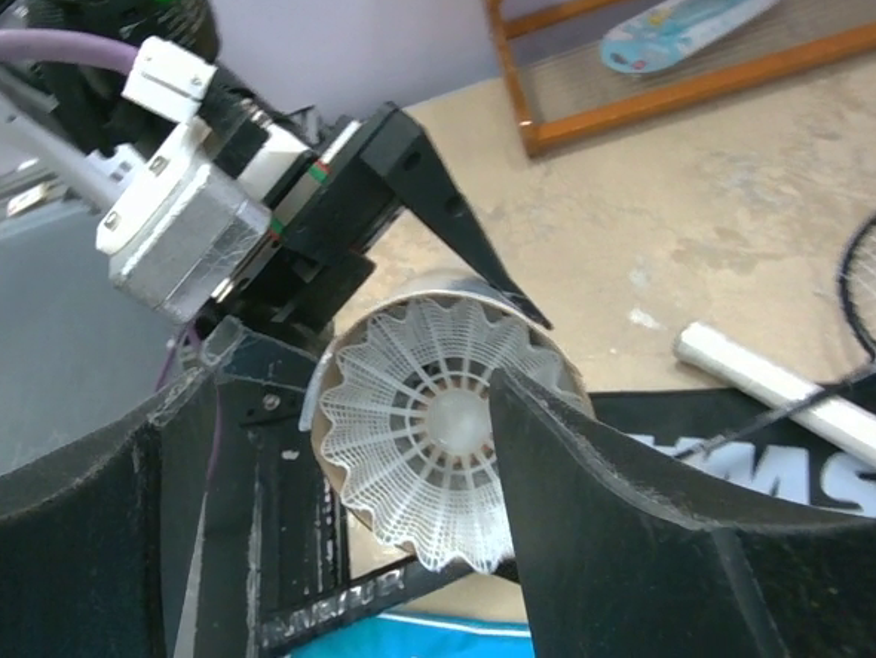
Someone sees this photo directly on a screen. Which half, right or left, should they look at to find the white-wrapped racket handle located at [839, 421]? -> Right.
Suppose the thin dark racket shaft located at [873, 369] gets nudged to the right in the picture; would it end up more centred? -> No.
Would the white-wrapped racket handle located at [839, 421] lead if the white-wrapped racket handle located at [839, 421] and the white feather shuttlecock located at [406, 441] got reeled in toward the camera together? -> No.
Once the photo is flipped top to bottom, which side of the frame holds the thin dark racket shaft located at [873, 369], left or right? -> Right.
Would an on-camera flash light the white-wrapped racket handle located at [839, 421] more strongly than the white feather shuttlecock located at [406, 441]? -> No.
